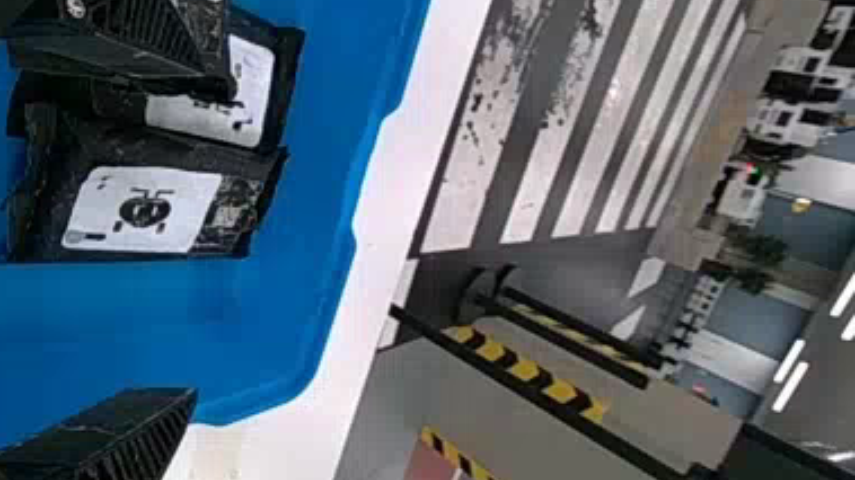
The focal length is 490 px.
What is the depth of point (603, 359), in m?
2.159
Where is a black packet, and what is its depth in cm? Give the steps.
Location: (131, 192)
Edges: (21, 181), (255, 225)
Size in pixels = √((255 - 21)² + (225 - 181)²) = 238 px
Physical size ≈ 11.6 cm
Depth = focal length · physical size / size in pixels = 490 · 11.6 / 238 = 23.9 cm
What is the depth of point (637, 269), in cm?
591.3
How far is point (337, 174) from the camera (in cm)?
30.4
